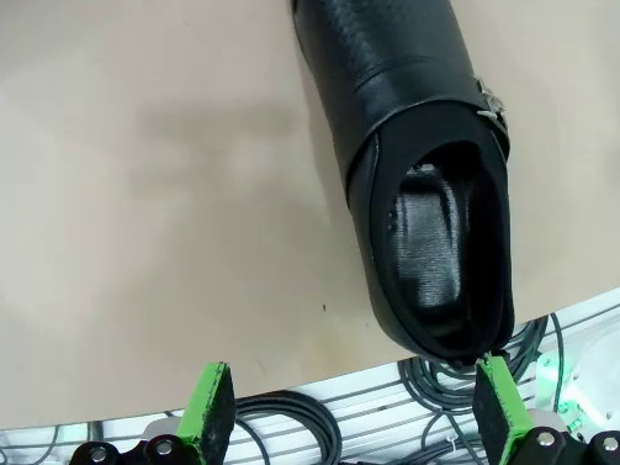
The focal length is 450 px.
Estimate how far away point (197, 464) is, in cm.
8.7
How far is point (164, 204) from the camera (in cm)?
23.9
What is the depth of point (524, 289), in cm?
29.6
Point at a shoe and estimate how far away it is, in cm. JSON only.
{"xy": [404, 133], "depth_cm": 16.2}
